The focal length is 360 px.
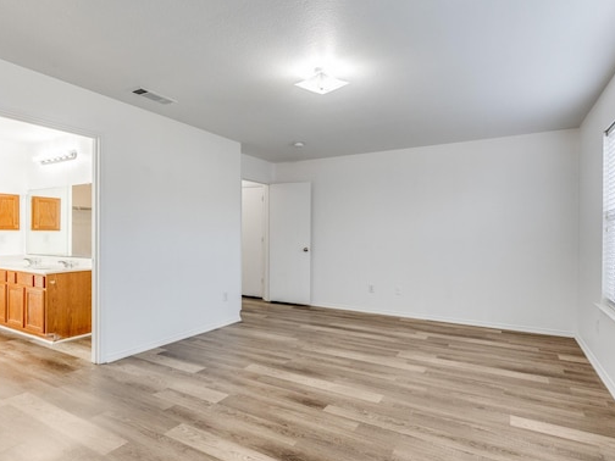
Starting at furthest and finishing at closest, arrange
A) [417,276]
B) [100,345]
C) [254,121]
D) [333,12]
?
[417,276] → [254,121] → [100,345] → [333,12]

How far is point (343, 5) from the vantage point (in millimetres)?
2054

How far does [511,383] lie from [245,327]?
9.96ft

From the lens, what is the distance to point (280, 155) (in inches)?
232

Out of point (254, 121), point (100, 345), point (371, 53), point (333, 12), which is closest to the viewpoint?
point (333, 12)

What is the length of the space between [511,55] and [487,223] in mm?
2730

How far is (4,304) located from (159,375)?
2.84 m

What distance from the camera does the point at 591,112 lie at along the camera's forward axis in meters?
3.79

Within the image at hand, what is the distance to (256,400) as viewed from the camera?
2.65 meters

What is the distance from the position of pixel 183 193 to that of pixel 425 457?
11.4ft

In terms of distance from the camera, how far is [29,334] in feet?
13.5

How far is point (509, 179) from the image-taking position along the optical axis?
15.8 feet

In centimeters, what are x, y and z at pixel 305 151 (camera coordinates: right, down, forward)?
(-4, -121, 560)

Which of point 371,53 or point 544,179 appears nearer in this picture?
point 371,53

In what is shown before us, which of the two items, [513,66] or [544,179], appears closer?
[513,66]

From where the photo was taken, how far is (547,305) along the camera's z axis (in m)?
4.60

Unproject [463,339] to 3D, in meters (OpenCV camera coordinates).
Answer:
(1.84, 1.30, 4.32)

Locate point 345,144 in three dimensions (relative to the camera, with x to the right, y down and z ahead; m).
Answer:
(0.54, -1.22, 5.18)

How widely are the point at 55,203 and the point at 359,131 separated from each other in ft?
13.7

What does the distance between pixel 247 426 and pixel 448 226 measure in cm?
394

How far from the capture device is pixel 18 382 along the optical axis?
2894 mm

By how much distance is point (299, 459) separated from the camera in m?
1.97

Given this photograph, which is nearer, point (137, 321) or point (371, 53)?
point (371, 53)
